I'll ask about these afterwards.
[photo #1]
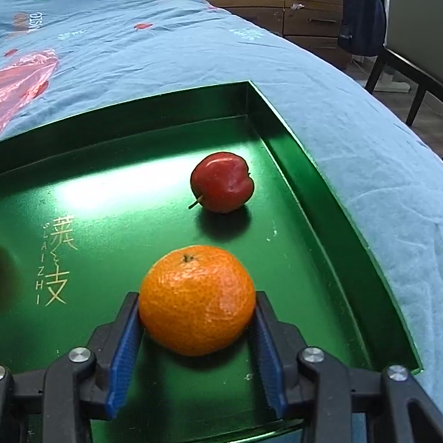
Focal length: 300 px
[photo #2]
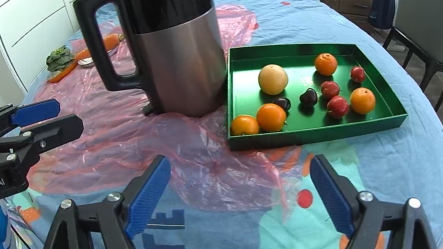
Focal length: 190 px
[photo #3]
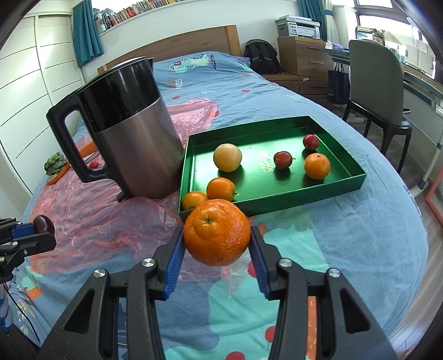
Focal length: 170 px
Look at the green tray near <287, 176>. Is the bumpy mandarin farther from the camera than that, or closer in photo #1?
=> Closer
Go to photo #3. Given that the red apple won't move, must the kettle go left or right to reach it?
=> Right
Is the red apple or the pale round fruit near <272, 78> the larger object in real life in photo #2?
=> The pale round fruit
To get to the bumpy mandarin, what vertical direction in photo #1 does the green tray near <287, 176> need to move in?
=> Down
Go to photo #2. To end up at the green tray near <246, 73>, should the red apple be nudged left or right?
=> Left
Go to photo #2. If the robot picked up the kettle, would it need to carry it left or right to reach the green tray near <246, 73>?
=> Right
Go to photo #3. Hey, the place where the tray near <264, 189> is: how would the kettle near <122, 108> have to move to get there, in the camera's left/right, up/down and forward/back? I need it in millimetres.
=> 199 mm to the right, 109 mm down and 72 mm forward
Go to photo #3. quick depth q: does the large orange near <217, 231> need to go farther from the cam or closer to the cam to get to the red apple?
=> Farther
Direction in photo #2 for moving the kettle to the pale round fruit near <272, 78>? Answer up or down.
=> Down
